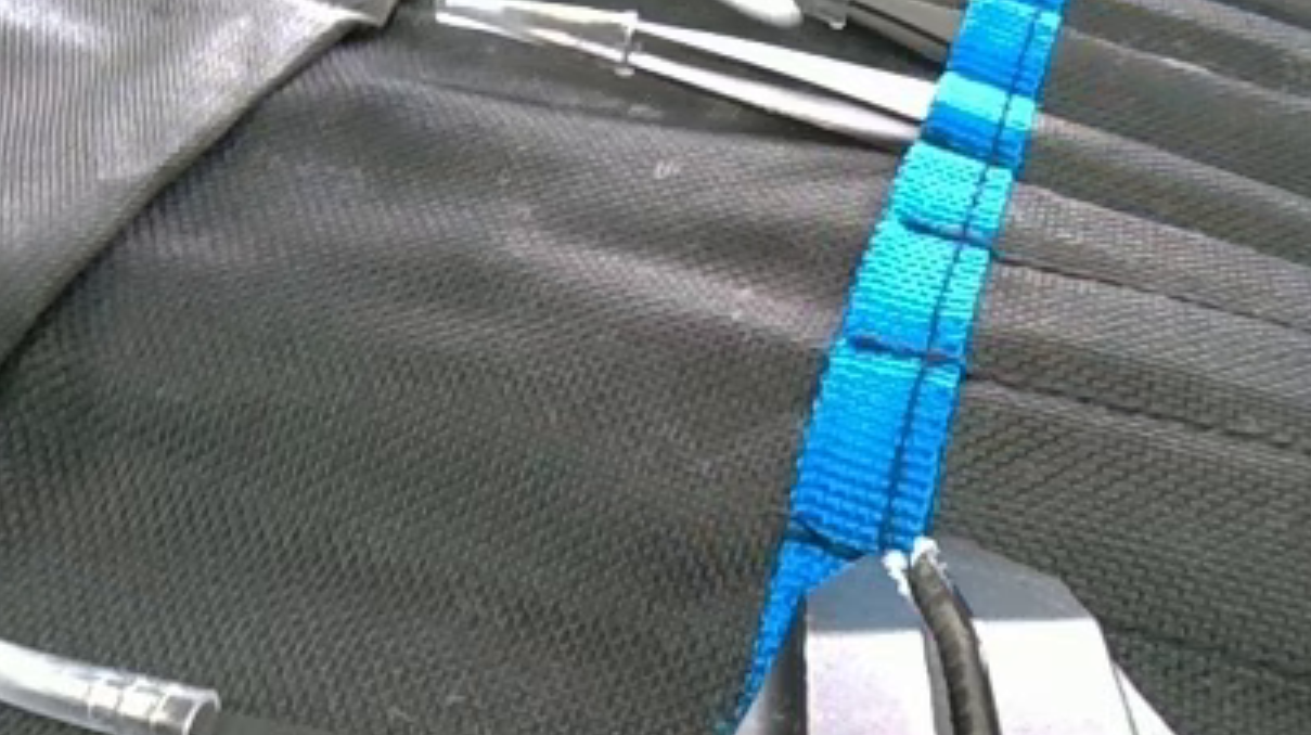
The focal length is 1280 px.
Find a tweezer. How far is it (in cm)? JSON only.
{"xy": [873, 105], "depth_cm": 16.4}
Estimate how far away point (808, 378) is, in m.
0.132
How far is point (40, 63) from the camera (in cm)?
15.0
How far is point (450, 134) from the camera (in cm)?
15.1
